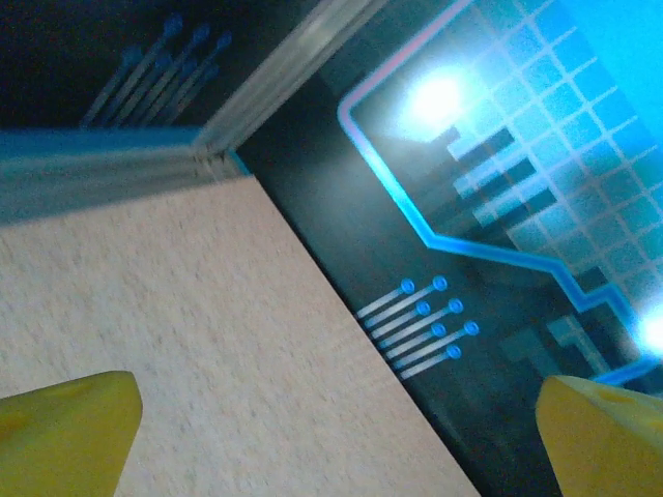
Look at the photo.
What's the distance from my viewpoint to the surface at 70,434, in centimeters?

Approx. 7.1 centimeters

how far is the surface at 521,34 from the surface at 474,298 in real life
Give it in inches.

Approx. 12.3 inches

